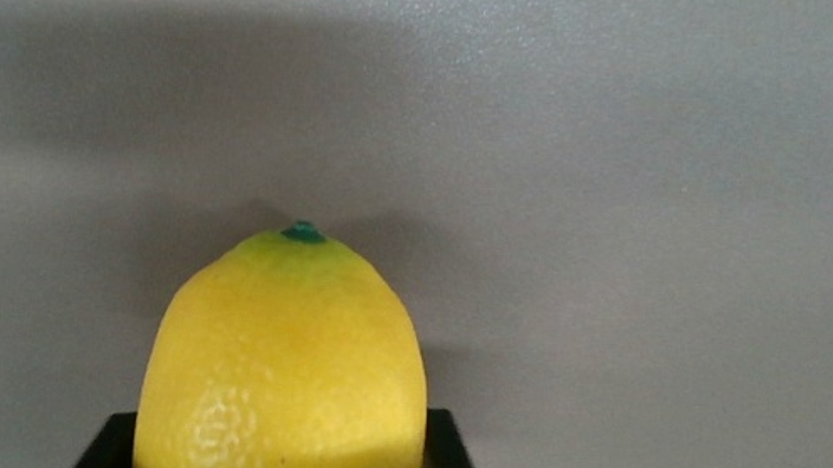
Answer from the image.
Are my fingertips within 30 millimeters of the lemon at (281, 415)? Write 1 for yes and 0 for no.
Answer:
0
